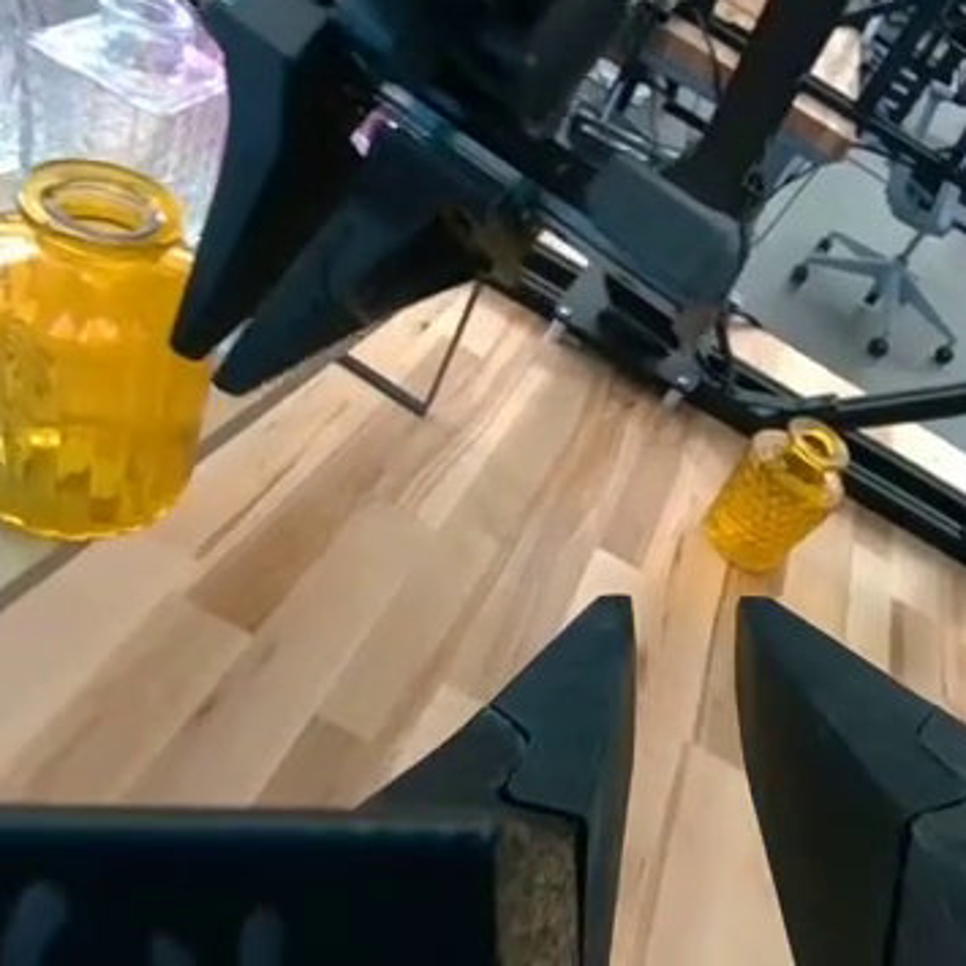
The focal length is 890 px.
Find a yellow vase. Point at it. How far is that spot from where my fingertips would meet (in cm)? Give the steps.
Where the fingertips would meet: pixel (696, 637), depth ≈ 11.0 cm
Yellow vase: pixel (80, 395), depth ≈ 21.8 cm
Ahead = object depth - fingertip depth = 21.8 - 11.0 = 10.8 cm
Right of the fingertips ≈ -14.3 cm
Down from the fingertips ≈ -4.1 cm
Straight-line distance = √(ahead² + right² + down²) = √(10.8² + (-14.3)² + (-4.1)²) = 18.4 cm
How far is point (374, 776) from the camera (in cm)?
39.8
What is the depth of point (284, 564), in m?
0.45
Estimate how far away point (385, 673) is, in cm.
43.6
